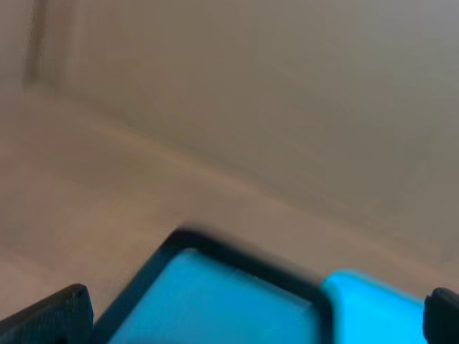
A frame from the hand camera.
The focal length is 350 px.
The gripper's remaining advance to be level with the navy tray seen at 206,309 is 6.7 in.
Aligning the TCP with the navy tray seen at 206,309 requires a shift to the left.
